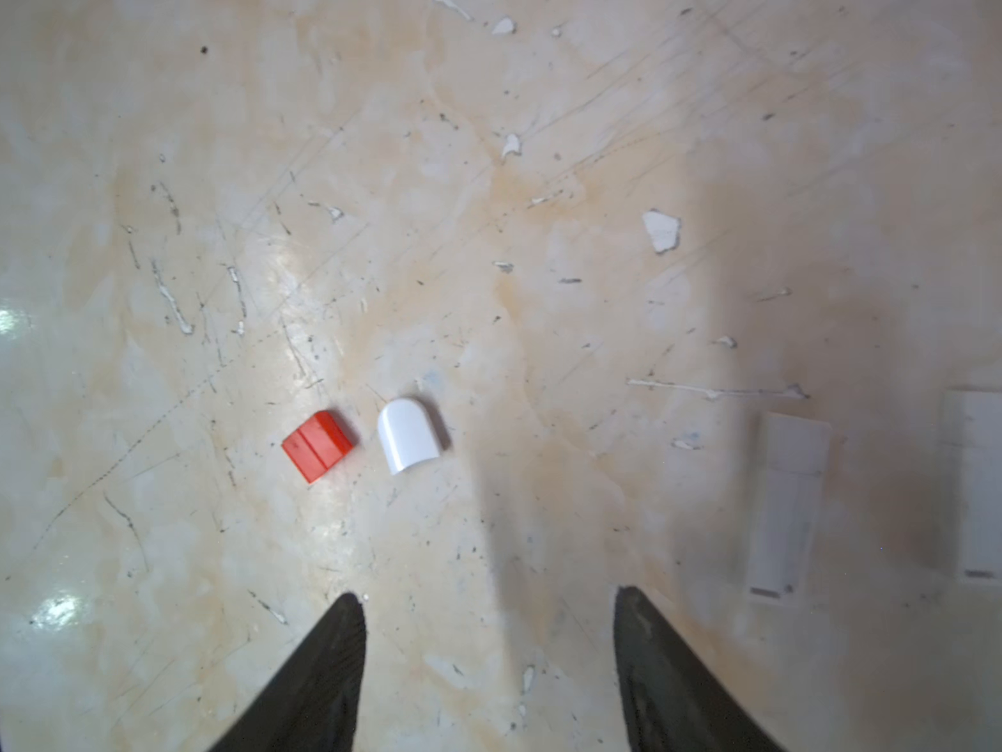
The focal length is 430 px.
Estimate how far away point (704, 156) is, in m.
0.138
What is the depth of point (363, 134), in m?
0.142
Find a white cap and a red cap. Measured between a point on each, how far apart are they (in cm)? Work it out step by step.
White cap: pixel (409, 435), depth ~ 13.8 cm
Red cap: pixel (318, 445), depth ~ 14.0 cm
Offset across the image ~ 3.0 cm
Depth offset = 14.0 - 13.8 = 0.2 cm
Distance = sqrt(offset across the image**2 + depth offset**2) = sqrt(3.0**2 + 0.2**2) = 3.0 cm
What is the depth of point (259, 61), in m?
0.143
